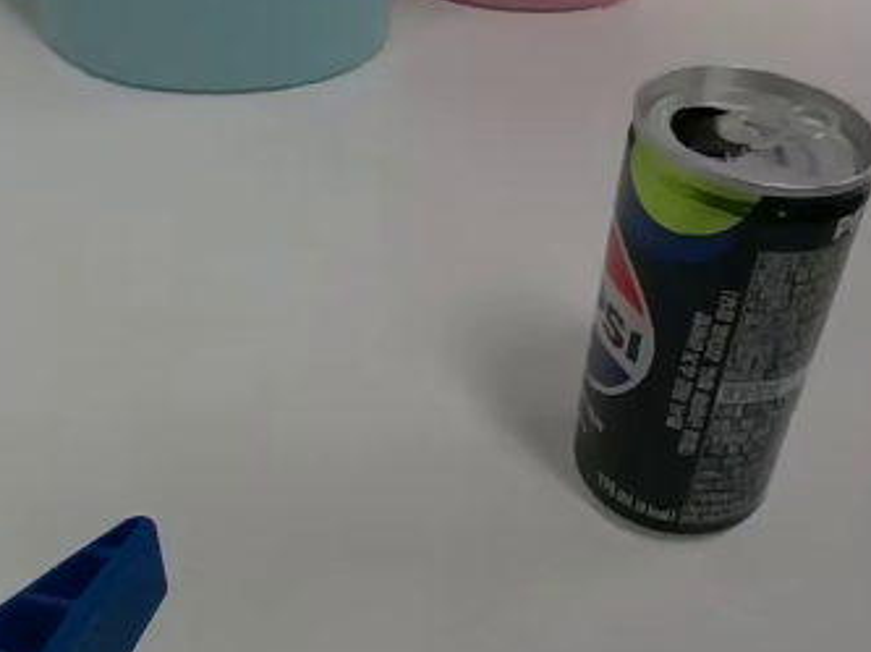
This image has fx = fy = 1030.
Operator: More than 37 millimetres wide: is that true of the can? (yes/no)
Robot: Yes.
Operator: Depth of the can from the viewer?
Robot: About 200 millimetres.
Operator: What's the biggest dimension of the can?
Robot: About 111 millimetres.
